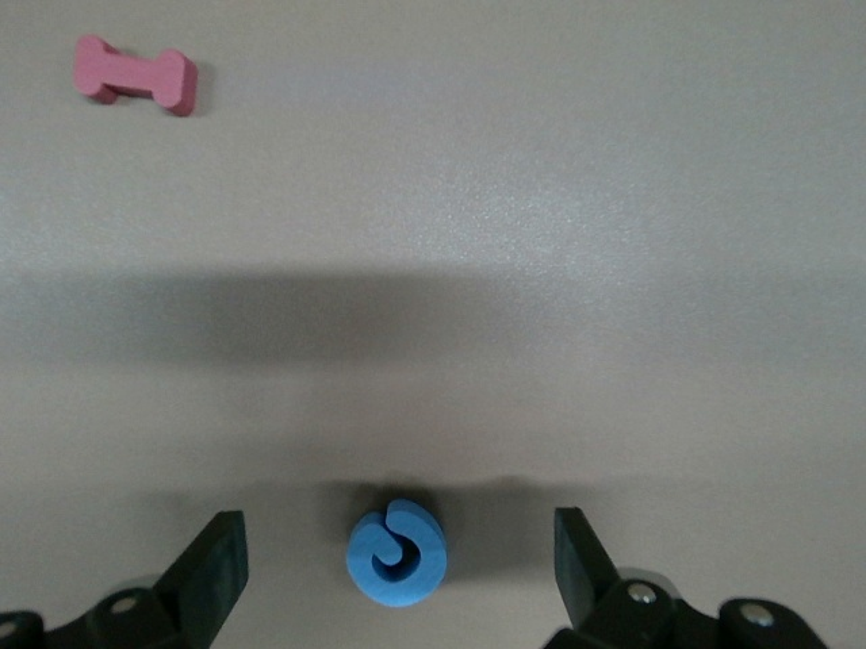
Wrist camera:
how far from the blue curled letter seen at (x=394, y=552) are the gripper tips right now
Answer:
0.014 m
